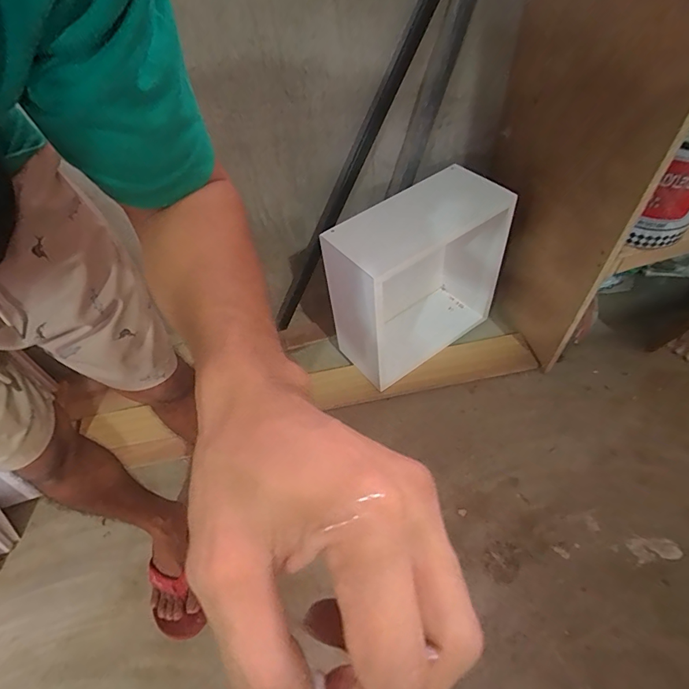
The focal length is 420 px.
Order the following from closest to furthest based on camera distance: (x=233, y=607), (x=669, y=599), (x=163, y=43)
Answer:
(x=233, y=607), (x=163, y=43), (x=669, y=599)

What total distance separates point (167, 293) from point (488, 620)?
2.773ft

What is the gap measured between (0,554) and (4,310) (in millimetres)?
756

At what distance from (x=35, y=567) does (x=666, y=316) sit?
1683 millimetres

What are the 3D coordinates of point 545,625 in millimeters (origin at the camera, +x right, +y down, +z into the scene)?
(369, 516, 765)

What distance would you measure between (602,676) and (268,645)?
0.885 m

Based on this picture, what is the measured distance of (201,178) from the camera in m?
0.293

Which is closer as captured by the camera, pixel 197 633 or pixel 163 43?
pixel 163 43

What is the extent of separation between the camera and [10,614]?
0.833 meters

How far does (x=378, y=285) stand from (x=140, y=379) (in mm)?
429

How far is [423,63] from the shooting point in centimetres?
79.7

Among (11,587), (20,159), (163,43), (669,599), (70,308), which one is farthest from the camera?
(11,587)

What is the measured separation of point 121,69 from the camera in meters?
0.216

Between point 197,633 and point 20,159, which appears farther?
point 197,633

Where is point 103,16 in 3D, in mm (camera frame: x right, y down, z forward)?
(-115, -157, 199)

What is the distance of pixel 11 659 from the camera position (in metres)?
0.790

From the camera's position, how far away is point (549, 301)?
92.2 centimetres

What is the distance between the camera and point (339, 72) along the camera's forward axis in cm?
78.8

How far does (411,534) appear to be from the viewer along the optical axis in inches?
5.28

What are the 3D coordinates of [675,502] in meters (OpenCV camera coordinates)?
(0.692, 0.331, 0.871)

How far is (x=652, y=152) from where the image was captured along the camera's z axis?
65.4 centimetres

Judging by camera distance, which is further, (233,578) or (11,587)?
(11,587)

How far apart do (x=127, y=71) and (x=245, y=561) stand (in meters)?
0.243
